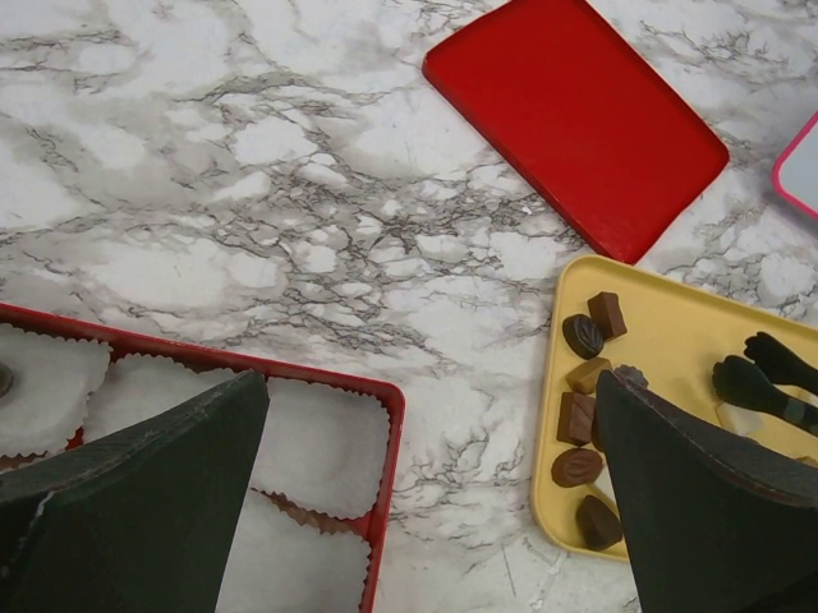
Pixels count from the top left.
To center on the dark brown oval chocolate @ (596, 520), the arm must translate right.
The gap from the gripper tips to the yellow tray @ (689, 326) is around 36.9 cm.
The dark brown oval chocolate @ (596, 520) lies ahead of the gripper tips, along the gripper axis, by 4.6 cm.
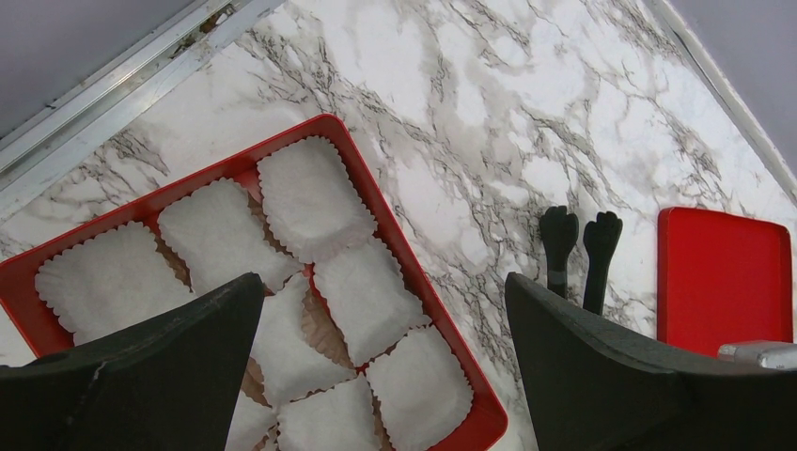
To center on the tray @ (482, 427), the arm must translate right.
